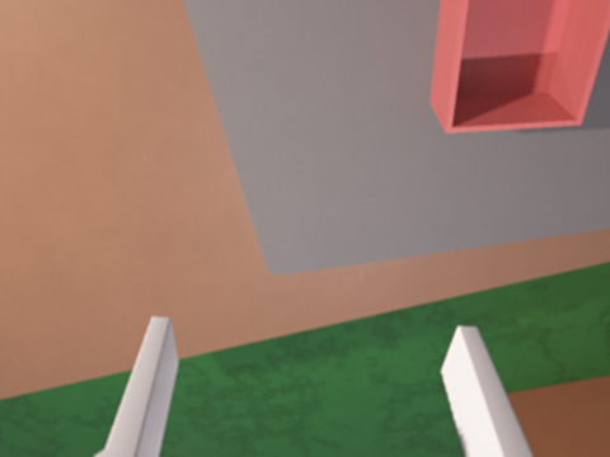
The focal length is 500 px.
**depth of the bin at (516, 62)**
Maybe 0.437 m.

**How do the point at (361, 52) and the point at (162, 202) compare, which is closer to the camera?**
That's the point at (361, 52).

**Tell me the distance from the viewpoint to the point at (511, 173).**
Around 0.506 m.

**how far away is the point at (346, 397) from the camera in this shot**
It's about 1.810 m away.

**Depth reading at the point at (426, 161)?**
Approximately 0.498 m.

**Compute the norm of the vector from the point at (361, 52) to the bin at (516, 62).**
Roughly 0.132 m.

